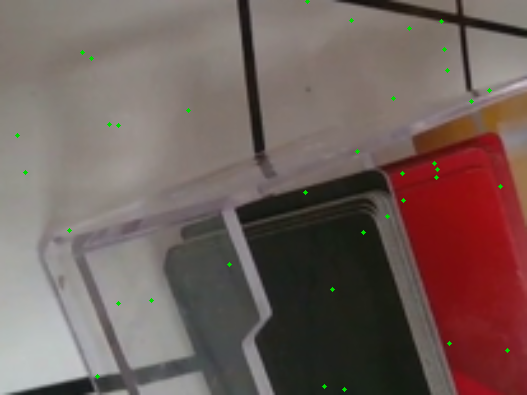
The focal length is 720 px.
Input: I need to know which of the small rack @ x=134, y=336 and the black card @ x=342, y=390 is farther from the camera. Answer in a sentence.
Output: The small rack is deeper.
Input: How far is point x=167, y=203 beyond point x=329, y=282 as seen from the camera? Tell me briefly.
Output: 3.2 cm farther.
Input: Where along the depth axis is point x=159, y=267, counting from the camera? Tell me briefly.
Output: 17.3 cm.
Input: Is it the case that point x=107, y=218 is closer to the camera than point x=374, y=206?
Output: no
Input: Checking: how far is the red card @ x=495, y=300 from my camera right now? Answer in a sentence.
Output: It's 15.6 cm away.
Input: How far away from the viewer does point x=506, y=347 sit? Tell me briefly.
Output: Around 15.7 cm.
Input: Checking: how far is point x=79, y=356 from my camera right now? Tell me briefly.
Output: Somewhere near 15.8 cm.
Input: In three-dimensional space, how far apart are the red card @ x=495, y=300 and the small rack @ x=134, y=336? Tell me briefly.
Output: Looks like 8.3 cm.
